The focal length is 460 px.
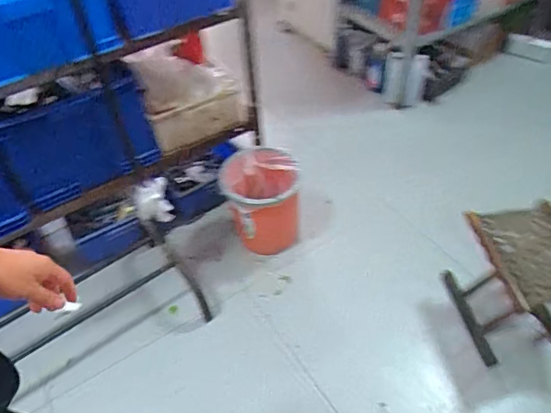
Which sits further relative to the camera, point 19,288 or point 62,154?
point 62,154

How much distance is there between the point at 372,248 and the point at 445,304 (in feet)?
0.93

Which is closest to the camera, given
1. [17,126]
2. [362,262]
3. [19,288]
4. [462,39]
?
[19,288]

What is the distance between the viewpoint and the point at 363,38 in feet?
6.75

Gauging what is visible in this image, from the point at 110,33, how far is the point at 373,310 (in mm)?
998

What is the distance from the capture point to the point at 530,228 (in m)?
1.17

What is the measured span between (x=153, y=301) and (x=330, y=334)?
0.52m

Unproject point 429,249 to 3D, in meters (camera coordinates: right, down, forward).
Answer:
(0.516, 0.144, 1.524)

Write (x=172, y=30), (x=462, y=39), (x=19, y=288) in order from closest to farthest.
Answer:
1. (x=19, y=288)
2. (x=172, y=30)
3. (x=462, y=39)

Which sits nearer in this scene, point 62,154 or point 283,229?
point 62,154

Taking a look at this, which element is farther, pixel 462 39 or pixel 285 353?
pixel 462 39

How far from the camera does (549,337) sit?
1263 millimetres

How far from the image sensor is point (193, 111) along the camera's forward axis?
135.2cm

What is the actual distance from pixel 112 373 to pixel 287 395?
18.73 inches

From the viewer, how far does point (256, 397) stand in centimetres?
119.3

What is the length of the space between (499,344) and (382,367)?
0.33m

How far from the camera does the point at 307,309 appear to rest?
136.4cm

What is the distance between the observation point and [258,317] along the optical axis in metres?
1.35

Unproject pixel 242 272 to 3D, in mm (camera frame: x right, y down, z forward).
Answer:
(-102, 208, 1449)

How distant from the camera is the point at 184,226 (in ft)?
5.22

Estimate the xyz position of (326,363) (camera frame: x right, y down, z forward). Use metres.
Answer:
(0.138, 0.425, 1.242)

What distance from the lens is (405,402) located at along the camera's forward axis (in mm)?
1150

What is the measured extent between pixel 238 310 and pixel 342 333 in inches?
12.29
